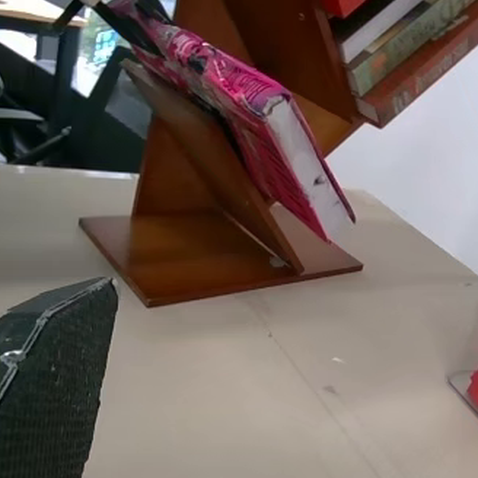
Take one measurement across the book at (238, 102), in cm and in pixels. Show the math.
True size ~ 20.8 cm
Edge pixels: (164, 22), (350, 222)
Size in pixels = sqrt((350 - 164)**2 + (222 - 22)**2) = 273 px
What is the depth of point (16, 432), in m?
0.065
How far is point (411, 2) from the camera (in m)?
0.495
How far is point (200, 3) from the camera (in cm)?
55.1
